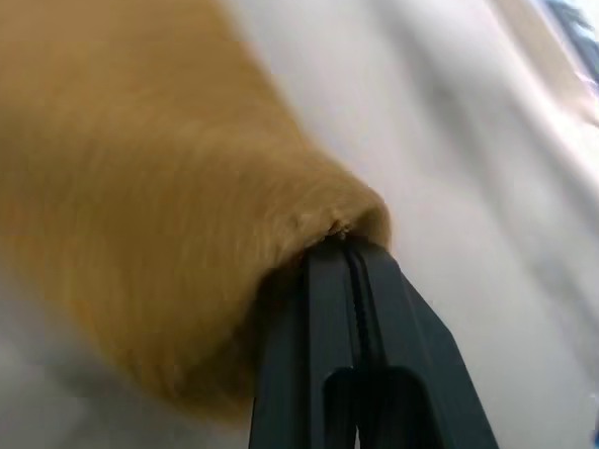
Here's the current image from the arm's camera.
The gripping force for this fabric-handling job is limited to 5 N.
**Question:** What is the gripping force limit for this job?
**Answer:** The gripping force limit for this job is 5 N.

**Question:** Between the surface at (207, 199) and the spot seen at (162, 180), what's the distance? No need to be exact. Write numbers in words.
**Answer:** One centimetre.

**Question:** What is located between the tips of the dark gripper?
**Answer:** The edge of a mustard-brown fabric item.

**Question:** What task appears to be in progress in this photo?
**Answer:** The gripper appears to be grasping or handling a piece of fabric.

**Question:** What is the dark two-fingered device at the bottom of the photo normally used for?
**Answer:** It is normally used for grasping and holding objects.

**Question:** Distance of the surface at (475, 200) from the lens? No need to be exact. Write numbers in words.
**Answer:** Nineteen centimetres.

